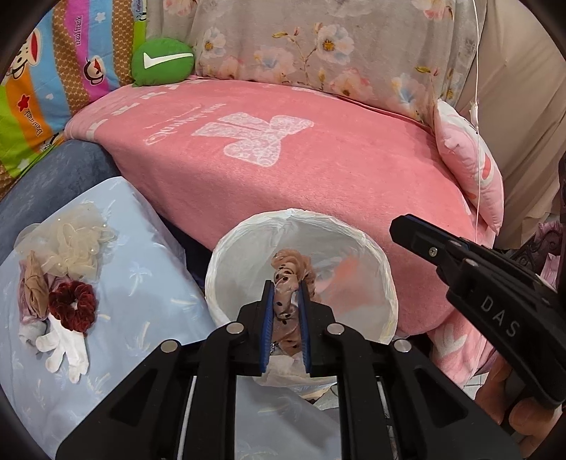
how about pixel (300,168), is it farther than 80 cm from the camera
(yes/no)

No

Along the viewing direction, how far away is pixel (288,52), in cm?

68 cm

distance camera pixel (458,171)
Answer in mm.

459 mm

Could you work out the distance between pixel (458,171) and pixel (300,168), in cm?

47 cm

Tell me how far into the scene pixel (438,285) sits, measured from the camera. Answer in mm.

318 mm

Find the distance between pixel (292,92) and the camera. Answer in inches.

28 in

